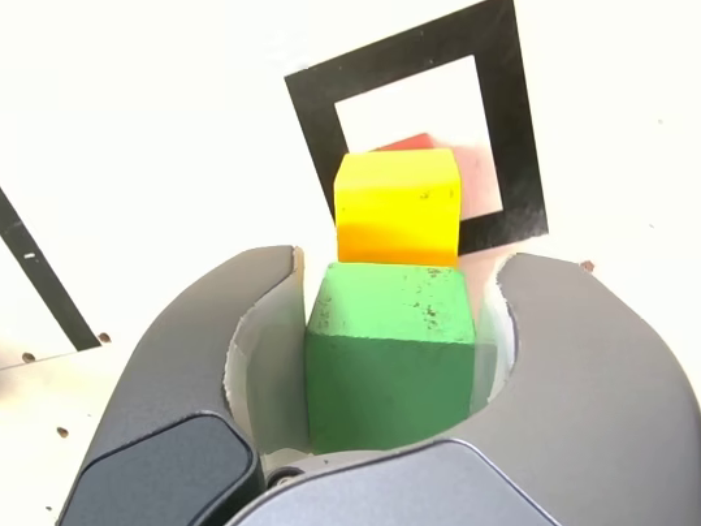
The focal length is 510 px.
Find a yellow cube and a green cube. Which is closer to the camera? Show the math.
Yellow cube: at (399, 207), depth ≈ 16.2 cm
Green cube: at (385, 349), depth ≈ 11.0 cm
Comparison: 11.0 < 16.2
Answer: green cube
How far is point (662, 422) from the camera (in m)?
0.063
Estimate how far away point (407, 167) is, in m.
0.173
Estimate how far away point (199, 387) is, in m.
0.078
